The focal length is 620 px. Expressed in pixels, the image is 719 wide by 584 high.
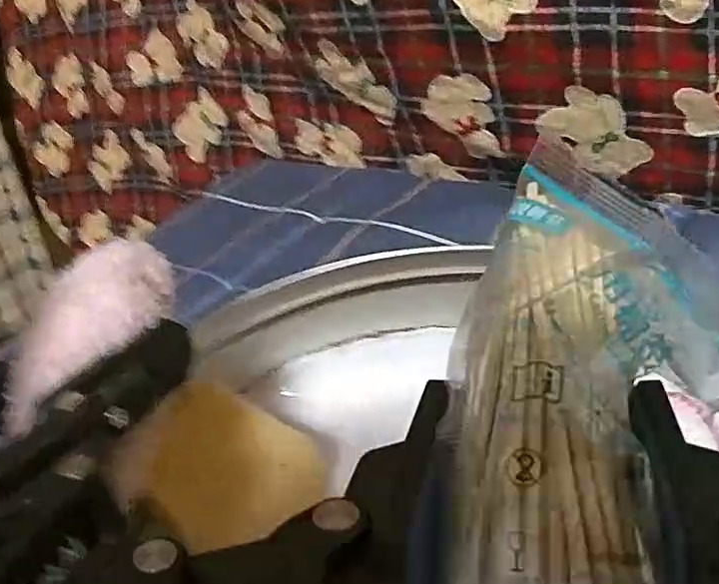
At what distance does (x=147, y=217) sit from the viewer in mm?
764

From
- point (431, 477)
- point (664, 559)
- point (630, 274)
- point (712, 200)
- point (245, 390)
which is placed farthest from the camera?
point (712, 200)

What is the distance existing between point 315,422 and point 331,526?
0.634ft

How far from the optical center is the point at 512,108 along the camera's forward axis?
1.275 ft

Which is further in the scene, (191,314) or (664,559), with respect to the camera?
(191,314)

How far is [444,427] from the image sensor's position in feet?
0.362

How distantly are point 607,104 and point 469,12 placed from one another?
106mm

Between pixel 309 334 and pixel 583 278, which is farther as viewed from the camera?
pixel 309 334

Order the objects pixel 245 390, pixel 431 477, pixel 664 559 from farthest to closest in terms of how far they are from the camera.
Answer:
pixel 245 390 > pixel 431 477 > pixel 664 559

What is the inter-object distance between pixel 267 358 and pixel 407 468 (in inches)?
7.77

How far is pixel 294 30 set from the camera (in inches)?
17.97

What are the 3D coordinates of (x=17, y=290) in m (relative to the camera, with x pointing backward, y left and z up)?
(-0.856, 0.546, -0.009)

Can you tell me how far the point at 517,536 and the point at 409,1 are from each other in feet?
1.204

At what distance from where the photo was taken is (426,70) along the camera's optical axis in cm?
40.7

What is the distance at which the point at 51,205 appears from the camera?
2.662 feet

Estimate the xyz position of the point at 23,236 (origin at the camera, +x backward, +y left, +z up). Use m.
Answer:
(-0.826, 0.518, 0.069)

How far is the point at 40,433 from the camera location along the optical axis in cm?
11.7

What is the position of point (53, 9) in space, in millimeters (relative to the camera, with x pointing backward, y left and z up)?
(-652, 415, 330)

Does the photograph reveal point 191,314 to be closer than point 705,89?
No

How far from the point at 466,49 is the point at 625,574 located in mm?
357

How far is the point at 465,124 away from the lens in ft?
1.387

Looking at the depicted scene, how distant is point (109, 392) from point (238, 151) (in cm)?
51.9

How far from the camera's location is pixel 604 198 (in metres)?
0.151
